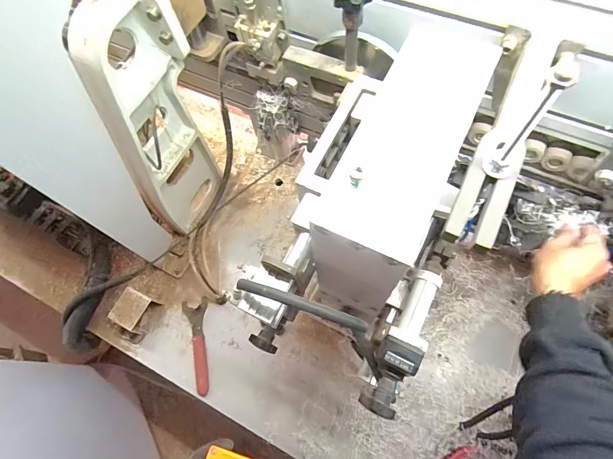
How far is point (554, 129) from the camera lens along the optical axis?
524mm

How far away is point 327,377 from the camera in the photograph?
80.9cm

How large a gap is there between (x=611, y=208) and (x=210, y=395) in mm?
832

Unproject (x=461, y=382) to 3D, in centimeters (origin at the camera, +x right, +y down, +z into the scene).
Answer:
(33.4, 32.9, 78.2)

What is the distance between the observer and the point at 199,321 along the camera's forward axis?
0.870 m

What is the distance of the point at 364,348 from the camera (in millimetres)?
503

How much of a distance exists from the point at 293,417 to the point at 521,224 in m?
0.598

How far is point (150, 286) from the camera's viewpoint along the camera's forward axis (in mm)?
920

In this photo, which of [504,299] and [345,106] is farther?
[504,299]

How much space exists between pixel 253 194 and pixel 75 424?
874 millimetres

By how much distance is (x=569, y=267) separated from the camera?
487mm

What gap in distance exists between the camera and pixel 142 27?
1.916 feet

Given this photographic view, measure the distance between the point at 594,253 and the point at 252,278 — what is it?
1.509 ft

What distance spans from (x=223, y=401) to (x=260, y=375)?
96 millimetres

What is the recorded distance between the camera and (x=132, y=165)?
726mm

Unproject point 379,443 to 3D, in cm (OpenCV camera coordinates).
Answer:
(15.1, 44.3, 75.2)

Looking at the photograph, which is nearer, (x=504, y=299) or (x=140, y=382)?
(x=504, y=299)

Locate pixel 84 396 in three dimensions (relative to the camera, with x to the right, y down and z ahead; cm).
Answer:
(-68.7, 51.6, 112.2)

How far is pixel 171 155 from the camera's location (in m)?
0.745

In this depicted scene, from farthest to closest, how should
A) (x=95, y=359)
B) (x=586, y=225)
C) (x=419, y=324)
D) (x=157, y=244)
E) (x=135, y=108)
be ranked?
(x=95, y=359) > (x=157, y=244) > (x=135, y=108) > (x=586, y=225) > (x=419, y=324)

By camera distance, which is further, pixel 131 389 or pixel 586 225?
pixel 131 389

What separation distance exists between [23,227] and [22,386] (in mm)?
416

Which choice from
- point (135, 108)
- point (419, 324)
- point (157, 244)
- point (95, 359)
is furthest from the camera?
point (95, 359)
